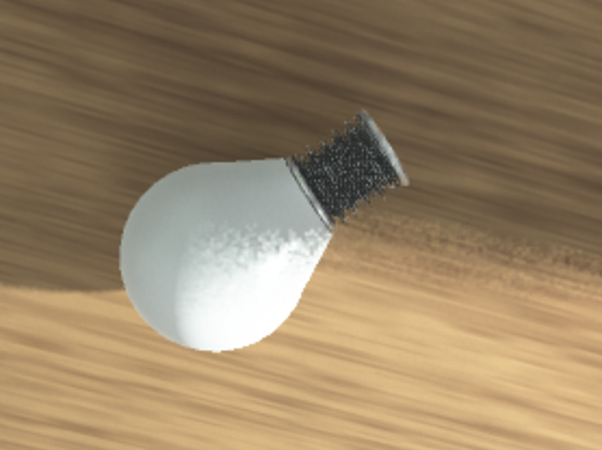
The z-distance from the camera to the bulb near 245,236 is 211 mm.
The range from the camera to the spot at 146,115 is 250 mm.
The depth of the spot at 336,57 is 250 mm.
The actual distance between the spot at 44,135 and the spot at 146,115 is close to 32 mm.
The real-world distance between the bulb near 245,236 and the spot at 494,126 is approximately 95 mm.
